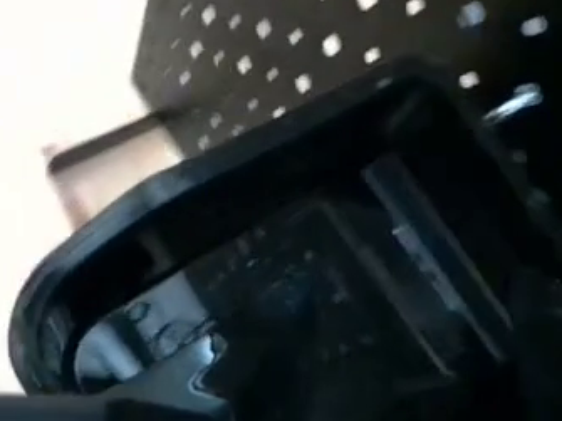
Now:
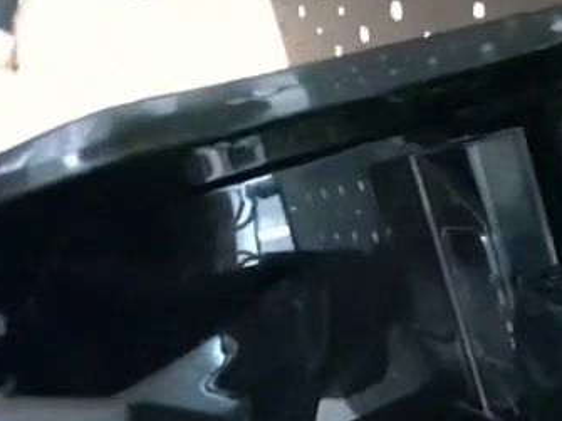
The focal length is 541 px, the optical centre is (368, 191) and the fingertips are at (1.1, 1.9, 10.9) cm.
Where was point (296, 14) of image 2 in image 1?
[197, 147]
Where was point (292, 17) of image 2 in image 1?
[196, 150]
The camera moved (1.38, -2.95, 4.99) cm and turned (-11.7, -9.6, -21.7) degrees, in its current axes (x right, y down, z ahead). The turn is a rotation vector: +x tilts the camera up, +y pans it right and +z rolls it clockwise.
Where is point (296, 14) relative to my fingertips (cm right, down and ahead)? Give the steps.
In image 1: (197, 147)
Lens distortion: small
Without the rotation = (197, 147) rotated by (11.7, 9.6, 21.7) degrees = (334, -7)
Disparity in x = 334 - 296 = 38 px
Pixels from centre = 334 - 368 = -34 px
Depth = (focal length * move right - pixels from centre * move ahead) / disparity = (541 * 1.38 - (-34) * 4.99) / 38 = (746.58 - (-169.66)) / 38 = 916.24 / 38 = 24.1 cm
Right of the camera = (x - centre x) * depth / focal length = (296 - 368) * 24.1 / 541 = -3.2 cm
Down from the camera = (y - centre y) * depth / focal length = (14 - 191) * 24.1 / 541 = -7.9 cm
Offset = (right, down, depth) - fingertips = (-3.2, -7.9, 24.1) - (1.1, 1.9, 10.9) = (-4.3, -9.8, 13.2) cm
Between the fingers? no
